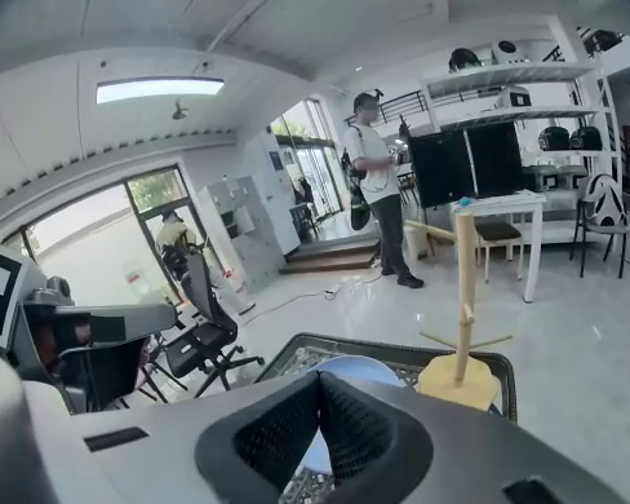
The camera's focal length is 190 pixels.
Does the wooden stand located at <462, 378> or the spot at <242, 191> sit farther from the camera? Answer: spot at <242, 191>
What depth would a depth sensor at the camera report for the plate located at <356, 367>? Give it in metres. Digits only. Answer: 0.39
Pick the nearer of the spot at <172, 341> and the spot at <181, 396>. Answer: spot at <172, 341>
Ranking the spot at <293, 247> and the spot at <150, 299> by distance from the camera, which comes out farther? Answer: spot at <293, 247>
